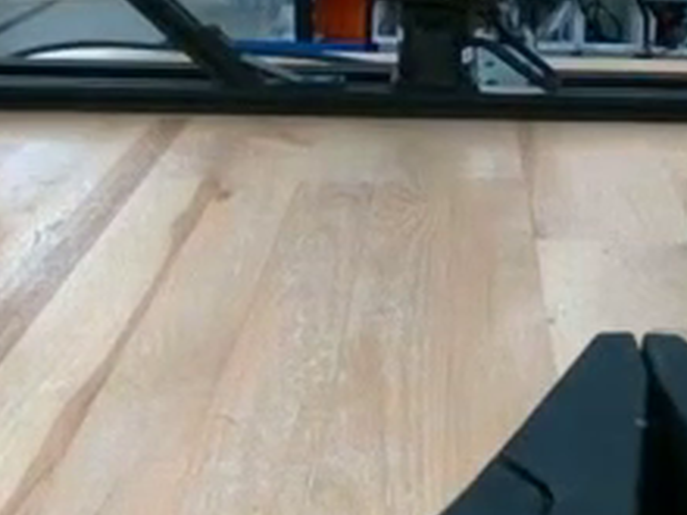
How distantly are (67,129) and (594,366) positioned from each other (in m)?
0.685

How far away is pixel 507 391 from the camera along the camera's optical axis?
418mm

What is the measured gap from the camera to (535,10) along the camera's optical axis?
223.4 centimetres

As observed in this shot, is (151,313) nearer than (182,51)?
Yes

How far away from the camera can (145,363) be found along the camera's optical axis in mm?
454

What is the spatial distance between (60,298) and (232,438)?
0.150 metres

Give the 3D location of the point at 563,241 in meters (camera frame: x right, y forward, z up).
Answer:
(0.122, 0.547, 0.008)

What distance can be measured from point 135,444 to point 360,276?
15.6cm

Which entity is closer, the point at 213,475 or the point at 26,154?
the point at 213,475

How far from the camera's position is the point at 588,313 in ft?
1.554

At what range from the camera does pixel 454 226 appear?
56.9 centimetres

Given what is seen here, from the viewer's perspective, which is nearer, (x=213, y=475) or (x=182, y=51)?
(x=213, y=475)

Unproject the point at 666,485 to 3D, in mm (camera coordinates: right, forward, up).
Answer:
(27, 83, -19)

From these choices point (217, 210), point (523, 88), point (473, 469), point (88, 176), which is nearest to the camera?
point (473, 469)

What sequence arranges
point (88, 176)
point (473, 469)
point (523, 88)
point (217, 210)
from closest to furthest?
point (473, 469) < point (217, 210) < point (88, 176) < point (523, 88)

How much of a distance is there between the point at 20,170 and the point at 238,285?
22.3 centimetres

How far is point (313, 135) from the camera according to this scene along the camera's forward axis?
0.714 m

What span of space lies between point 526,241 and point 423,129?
0.198 metres

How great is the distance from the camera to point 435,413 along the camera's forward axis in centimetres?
40.8

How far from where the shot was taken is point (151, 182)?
64.1 centimetres

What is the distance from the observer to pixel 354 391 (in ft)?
1.395

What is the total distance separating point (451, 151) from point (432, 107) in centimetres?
7.2

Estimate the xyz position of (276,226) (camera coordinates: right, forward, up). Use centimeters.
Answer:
(-3.5, 57.7, 1.8)
